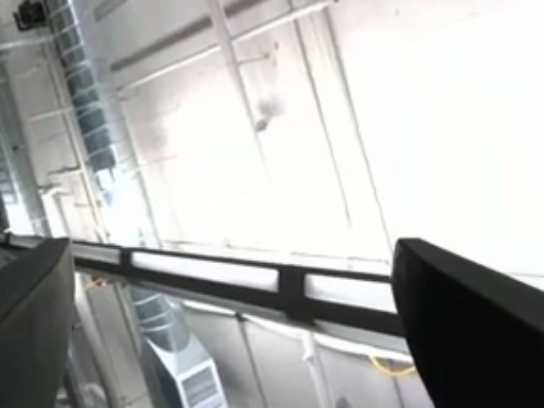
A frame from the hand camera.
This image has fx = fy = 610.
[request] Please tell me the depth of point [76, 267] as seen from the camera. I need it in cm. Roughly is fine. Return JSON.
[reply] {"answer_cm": 353}
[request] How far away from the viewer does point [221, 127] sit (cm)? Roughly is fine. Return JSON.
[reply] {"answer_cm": 315}
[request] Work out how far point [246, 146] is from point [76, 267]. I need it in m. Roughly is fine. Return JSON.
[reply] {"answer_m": 1.31}
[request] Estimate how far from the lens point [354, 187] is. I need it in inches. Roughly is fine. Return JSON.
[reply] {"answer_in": 102}
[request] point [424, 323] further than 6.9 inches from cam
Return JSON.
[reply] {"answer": false}
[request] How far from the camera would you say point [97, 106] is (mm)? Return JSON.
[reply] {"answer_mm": 3597}
